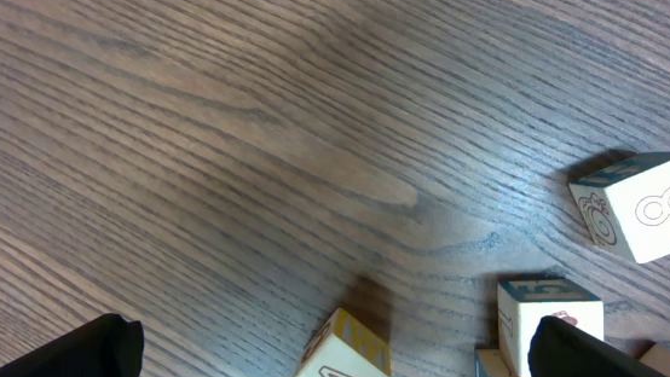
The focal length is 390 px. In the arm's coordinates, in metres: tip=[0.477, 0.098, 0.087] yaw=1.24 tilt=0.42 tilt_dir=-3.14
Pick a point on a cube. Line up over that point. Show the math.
Cube: at (640, 199)
Where the gripper would land: (347, 260)
Offset right in the image: about 0.106 m
Offset up in the image: about 0.033 m
Image right, in the arm's axes = (cos(yaw), sin(yaw)) = (cos(1.24), sin(1.24)) = (0.325, 0.946)
Image up, in the arm's axes = (-sin(yaw), cos(yaw)) = (-0.946, 0.325)
Move = offset right * image right + offset up * image up = 0.106 * (0.325, 0.946) + 0.033 * (-0.946, 0.325) = (0.003, 0.111) m
Goal = tip + move = (0.477, 0.098) + (0.003, 0.111) = (0.480, 0.209) m
Distance to move = sqrt(0.003^2 + 0.111^2) = 0.111 m
Lined up before moving (within 0.02 m)? 0.111 >= 0.02, so no
